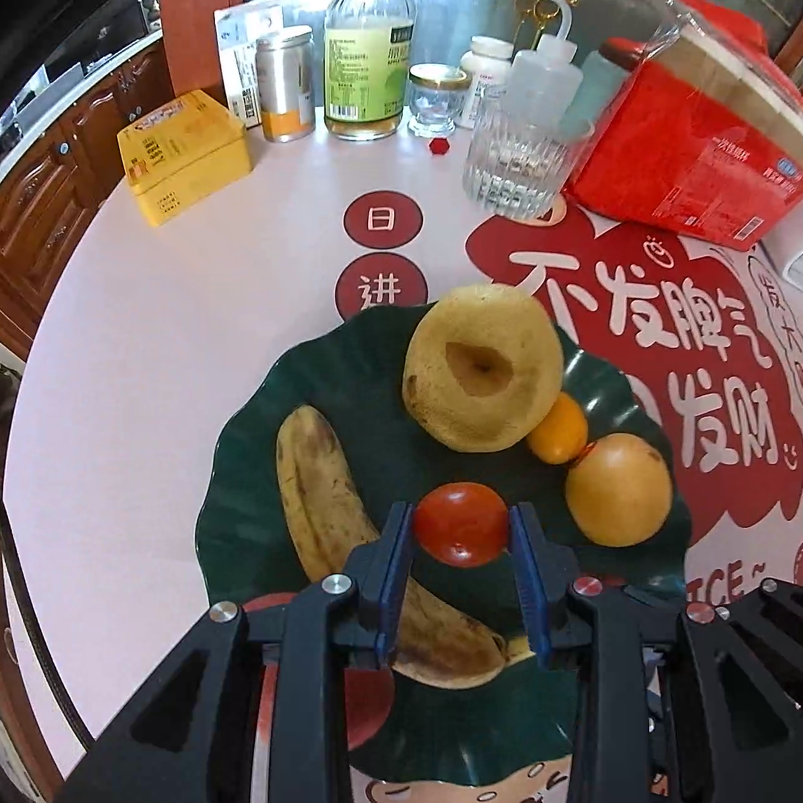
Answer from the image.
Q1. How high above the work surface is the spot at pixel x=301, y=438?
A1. 3.4 cm

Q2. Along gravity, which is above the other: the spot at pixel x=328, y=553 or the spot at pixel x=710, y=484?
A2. The spot at pixel x=328, y=553

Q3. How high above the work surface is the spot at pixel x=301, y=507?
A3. 3.7 cm

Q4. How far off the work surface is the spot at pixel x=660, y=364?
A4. 0.0 cm

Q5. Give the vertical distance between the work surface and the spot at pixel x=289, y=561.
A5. 2.1 cm

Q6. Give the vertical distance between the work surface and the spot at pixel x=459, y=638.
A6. 3.7 cm

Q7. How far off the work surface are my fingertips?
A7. 5.3 cm

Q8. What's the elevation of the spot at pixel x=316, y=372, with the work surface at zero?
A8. 2.6 cm

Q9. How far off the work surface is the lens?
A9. 18.6 cm

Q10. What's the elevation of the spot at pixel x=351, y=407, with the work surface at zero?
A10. 1.8 cm

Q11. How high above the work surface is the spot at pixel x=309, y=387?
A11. 2.5 cm

